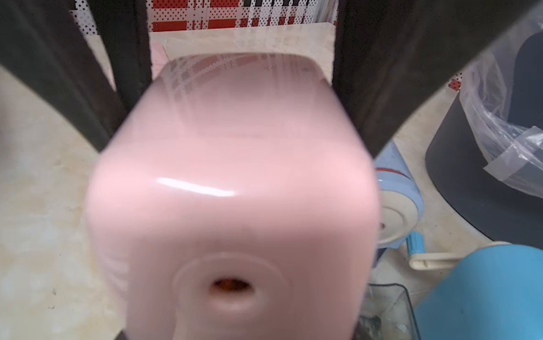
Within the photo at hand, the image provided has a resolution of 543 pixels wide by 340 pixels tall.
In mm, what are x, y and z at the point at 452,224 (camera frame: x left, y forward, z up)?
(-172, 321, -48)

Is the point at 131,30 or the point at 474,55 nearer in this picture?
the point at 474,55

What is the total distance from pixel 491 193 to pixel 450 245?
58 millimetres

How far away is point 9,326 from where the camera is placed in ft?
0.522

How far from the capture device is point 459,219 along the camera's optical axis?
33.0 centimetres

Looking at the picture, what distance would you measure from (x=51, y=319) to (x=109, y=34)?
0.541ft

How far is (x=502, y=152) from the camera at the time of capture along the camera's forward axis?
0.257 meters

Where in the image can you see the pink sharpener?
[233, 200]

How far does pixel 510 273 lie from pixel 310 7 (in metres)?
0.723

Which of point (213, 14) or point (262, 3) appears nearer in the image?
point (213, 14)

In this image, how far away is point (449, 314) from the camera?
191 millimetres

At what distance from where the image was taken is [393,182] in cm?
19.1

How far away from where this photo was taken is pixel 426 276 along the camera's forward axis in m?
0.265

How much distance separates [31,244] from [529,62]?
0.347 meters

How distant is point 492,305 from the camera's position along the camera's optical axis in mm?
170

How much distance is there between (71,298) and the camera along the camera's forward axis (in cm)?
17.8

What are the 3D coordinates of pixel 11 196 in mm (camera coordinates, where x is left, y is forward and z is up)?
(197, 214, -19)

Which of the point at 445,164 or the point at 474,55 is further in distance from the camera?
the point at 445,164
